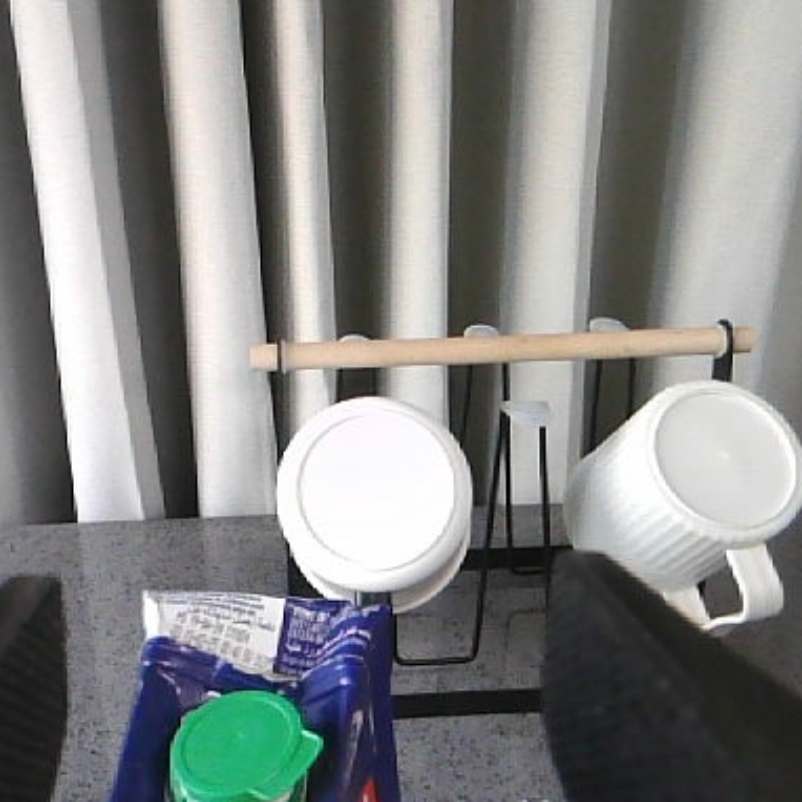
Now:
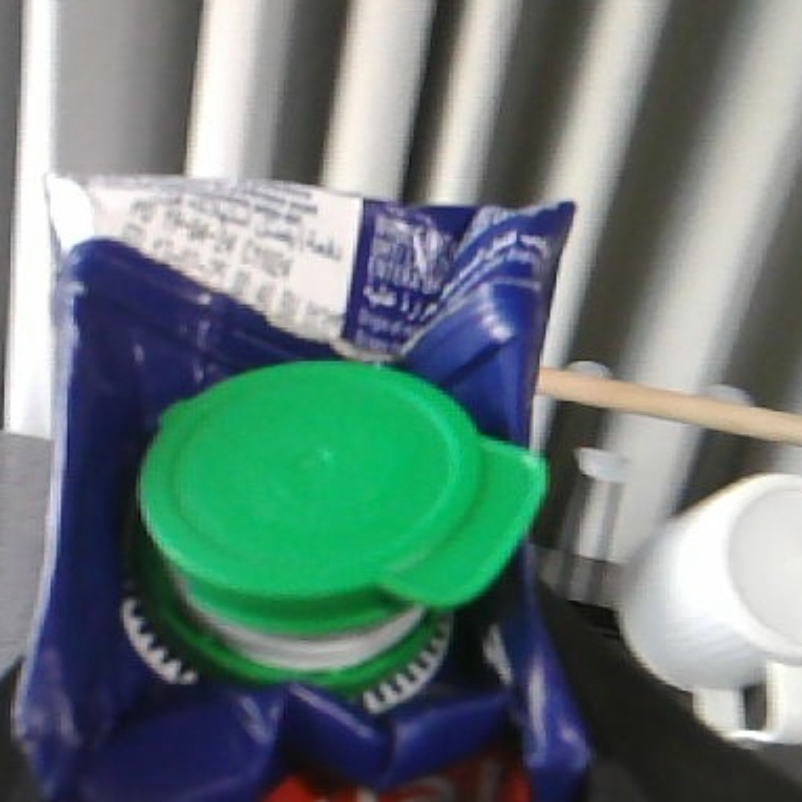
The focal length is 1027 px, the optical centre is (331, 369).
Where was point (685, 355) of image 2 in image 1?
[558, 299]
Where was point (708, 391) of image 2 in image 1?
[588, 325]
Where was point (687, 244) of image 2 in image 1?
[535, 197]
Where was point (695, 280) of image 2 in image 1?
[551, 228]
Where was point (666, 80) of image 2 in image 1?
[480, 51]
